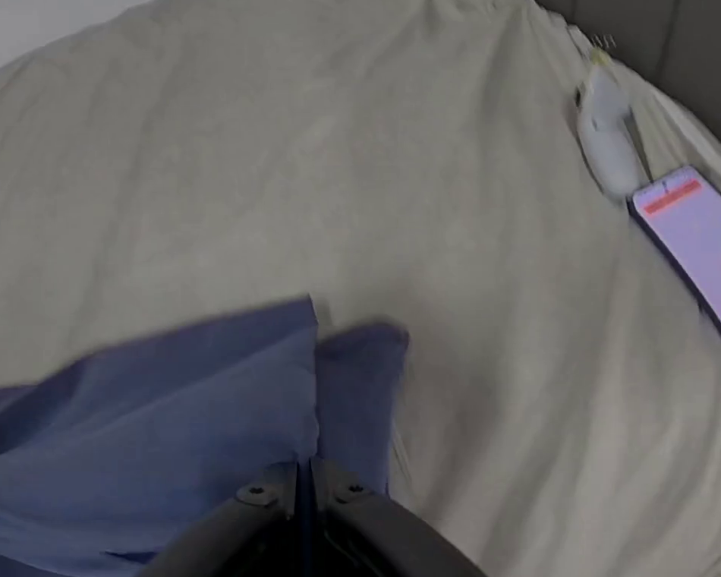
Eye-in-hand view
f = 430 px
Q1. What's the camera's distance to pixel (493, 548)? [meters] Digits only.
A1. 0.176

Q2. Along the viewing direction, how far away is pixel (589, 16)? [meters] Digits only.
A2. 0.402

Q3. What's the range from the camera to pixel (77, 303)? [meters] Digits only.
A3. 0.274

Q4. Order pixel (1, 203) and pixel (503, 288) by distance to the camera: which is closest?
A4. pixel (503, 288)

Q5. If I drew a straight line from pixel (589, 16) to pixel (493, 548), how long would it be? [meters] Digits only.
A5. 0.537

Q6. Is it the case that pixel (480, 565) lies farther from the camera than pixel (23, 247)? Write 1 for yes and 0 for no.
A6. 0

